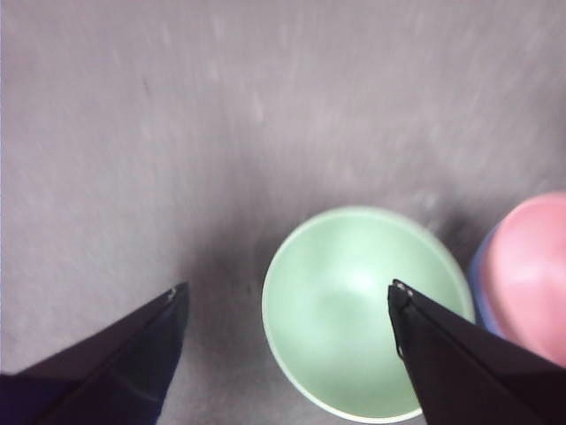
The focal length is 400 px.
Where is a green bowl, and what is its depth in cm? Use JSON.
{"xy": [363, 306], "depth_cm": 35.5}
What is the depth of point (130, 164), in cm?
42.1
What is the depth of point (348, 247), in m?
0.350
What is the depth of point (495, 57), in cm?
53.9
